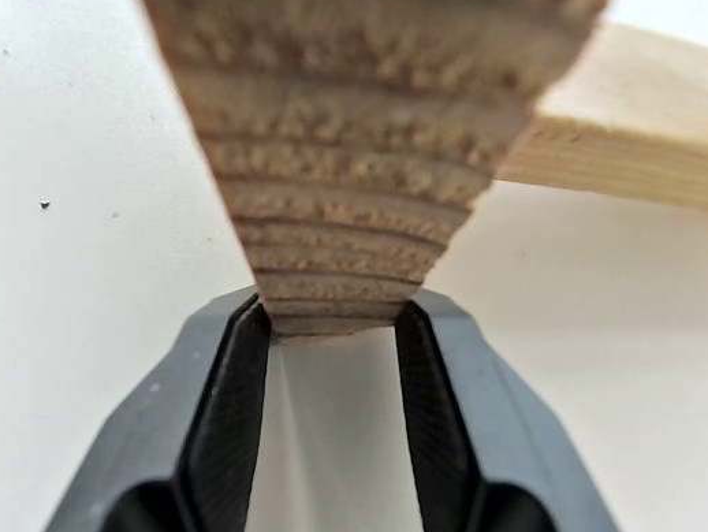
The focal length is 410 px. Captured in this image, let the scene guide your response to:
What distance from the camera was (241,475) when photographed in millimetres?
71

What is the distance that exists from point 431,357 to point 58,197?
0.090 metres

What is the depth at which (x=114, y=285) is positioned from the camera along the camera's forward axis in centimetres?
8.8

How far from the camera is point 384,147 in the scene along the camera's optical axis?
50 millimetres

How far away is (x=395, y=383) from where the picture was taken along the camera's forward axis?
0.092 m

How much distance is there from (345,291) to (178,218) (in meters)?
0.047

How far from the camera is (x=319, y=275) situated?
7.0 cm

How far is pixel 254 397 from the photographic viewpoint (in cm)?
8.0

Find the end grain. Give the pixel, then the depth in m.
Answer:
(356,126), 0.047 m

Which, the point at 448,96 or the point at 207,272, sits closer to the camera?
the point at 448,96

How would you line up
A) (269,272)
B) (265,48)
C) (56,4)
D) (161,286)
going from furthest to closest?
(56,4) > (161,286) > (269,272) > (265,48)

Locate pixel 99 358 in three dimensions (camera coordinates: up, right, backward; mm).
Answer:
(-18, -50, -81)

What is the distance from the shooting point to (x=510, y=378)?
0.063 meters

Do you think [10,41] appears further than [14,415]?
Yes

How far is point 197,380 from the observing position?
0.061 m

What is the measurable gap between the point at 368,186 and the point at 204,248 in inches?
2.17

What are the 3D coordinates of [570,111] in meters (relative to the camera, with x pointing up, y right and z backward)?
(0.031, 0.043, -0.083)
